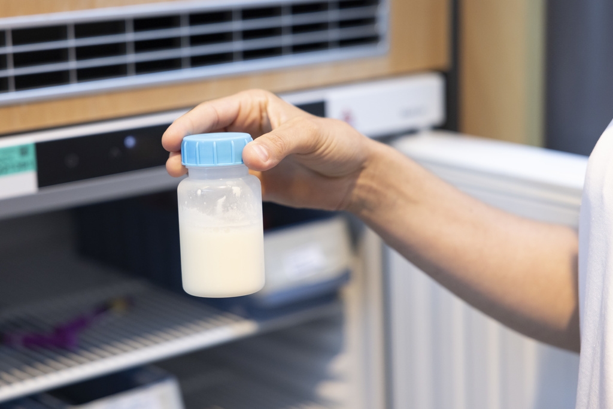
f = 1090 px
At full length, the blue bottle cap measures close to 46 millimetres.
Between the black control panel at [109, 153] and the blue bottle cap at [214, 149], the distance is 258 millimetres.
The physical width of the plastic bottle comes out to 52 millimetres.
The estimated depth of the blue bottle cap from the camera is 675 millimetres.
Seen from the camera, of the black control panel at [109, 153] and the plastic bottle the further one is the black control panel.
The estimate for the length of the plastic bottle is 105 millimetres.
